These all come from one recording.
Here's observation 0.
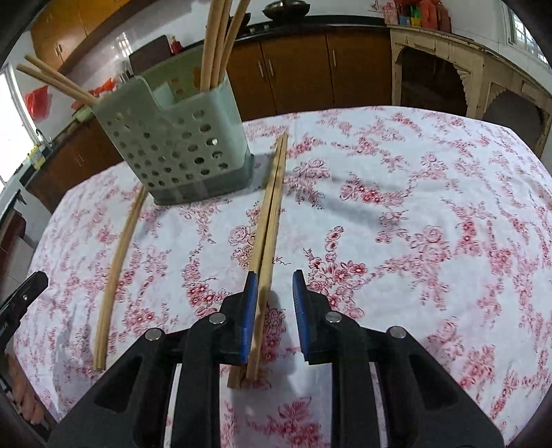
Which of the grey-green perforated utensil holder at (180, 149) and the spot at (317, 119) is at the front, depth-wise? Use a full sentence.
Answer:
Checking the grey-green perforated utensil holder at (180, 149) against the spot at (317, 119), the one with less depth is the grey-green perforated utensil holder at (180, 149).
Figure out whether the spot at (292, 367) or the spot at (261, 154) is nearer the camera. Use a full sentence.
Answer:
Between the spot at (261, 154) and the spot at (292, 367), the one that comes first in depth is the spot at (292, 367).
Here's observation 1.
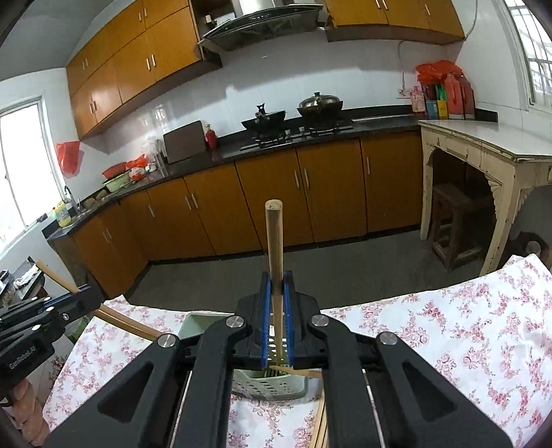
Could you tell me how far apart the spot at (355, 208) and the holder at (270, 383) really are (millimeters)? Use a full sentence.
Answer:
The holder at (270, 383) lies at a distance from the spot at (355, 208) of about 1293 mm.
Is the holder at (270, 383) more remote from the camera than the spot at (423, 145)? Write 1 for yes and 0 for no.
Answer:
0
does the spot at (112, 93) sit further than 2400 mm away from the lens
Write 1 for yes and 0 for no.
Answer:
0
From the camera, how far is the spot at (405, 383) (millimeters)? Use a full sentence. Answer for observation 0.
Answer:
Looking through the camera, the spot at (405, 383) is about 41 mm away.
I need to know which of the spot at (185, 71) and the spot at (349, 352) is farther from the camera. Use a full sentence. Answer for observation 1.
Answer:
Seen from the camera, of the spot at (185, 71) and the spot at (349, 352) the further one is the spot at (185, 71).
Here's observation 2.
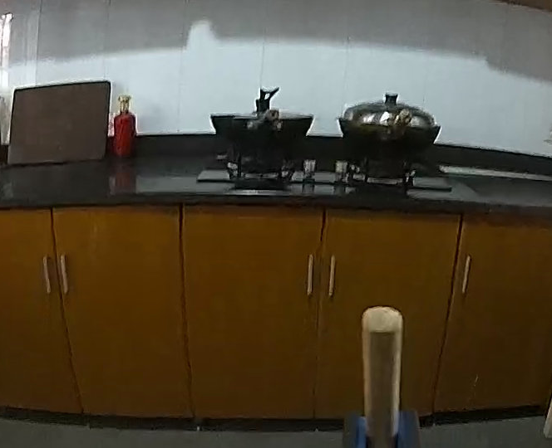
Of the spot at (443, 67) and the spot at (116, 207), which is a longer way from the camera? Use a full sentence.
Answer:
In terms of distance to the camera, between the spot at (443, 67) and the spot at (116, 207) the larger belongs to the spot at (443, 67).
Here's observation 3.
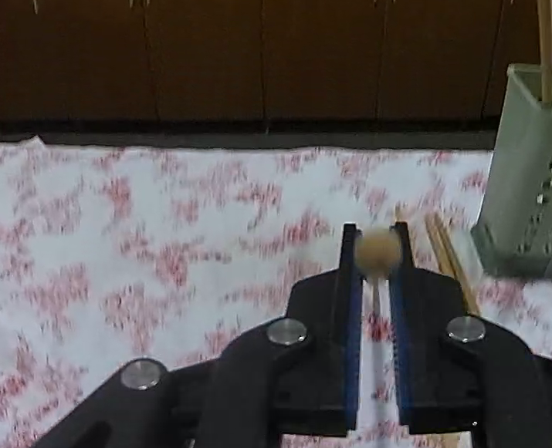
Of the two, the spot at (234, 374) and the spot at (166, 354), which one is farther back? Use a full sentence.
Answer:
As for the spot at (234, 374) and the spot at (166, 354), the farther away is the spot at (166, 354).
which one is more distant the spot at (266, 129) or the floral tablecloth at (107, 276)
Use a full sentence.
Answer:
Comparing the floral tablecloth at (107, 276) and the spot at (266, 129), the more distant object is the spot at (266, 129).
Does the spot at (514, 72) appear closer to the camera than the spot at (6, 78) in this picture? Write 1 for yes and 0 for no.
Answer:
1
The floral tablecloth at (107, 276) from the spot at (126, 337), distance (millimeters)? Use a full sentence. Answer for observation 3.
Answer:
Between the floral tablecloth at (107, 276) and the spot at (126, 337), the distance is 59 mm.
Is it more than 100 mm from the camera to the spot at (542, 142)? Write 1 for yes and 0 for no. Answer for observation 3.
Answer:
1
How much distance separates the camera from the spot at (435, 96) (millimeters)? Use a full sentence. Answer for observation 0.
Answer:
The camera is separated from the spot at (435, 96) by 681 mm.
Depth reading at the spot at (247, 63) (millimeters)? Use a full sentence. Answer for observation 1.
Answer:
Relative to the camera, the spot at (247, 63) sits at a depth of 1424 mm.
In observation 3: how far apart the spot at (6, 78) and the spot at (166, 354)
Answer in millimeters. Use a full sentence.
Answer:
In the real scene, the spot at (6, 78) and the spot at (166, 354) are separated by 1679 mm, point to point.
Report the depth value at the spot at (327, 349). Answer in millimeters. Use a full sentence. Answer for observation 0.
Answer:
The scene depth at the spot at (327, 349) is 65 mm.
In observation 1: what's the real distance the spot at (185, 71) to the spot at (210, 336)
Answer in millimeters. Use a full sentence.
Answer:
The estimated distance from the spot at (210, 336) to the spot at (185, 71) is 1790 mm.
